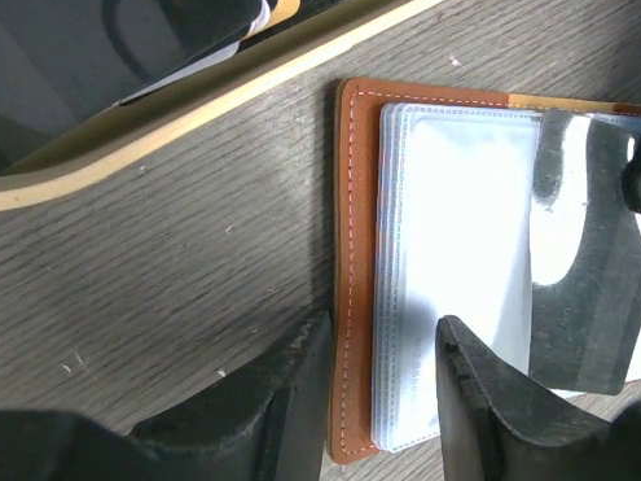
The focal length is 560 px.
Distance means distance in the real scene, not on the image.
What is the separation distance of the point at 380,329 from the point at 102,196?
3.00 inches

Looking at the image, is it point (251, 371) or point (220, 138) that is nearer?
point (251, 371)

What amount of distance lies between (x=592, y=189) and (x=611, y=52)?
50mm

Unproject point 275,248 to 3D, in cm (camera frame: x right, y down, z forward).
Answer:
(-1.1, 0.2, 14.3)

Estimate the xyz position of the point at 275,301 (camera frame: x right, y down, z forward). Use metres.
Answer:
(-0.011, 0.016, 0.146)

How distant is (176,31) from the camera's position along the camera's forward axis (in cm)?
8.8

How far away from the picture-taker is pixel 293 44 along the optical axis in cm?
10.6

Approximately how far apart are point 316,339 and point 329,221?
37 millimetres

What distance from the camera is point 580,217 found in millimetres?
168

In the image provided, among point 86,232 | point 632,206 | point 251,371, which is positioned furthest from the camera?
point 632,206

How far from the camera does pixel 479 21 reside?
15.5 centimetres

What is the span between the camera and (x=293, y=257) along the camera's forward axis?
146 millimetres

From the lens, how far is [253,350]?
14.6cm

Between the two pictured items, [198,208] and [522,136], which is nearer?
[198,208]

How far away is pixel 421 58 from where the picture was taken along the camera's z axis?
0.150 metres

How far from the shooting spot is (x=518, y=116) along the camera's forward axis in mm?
156

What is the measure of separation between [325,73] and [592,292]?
11.0cm

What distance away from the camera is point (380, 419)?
0.518ft

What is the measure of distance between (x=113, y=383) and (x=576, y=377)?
0.142 metres

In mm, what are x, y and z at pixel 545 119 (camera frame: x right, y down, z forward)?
(67, -36, 160)

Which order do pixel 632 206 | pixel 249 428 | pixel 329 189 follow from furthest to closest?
pixel 632 206, pixel 329 189, pixel 249 428

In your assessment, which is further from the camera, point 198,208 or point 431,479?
point 431,479

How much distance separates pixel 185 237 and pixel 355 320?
1.95 inches
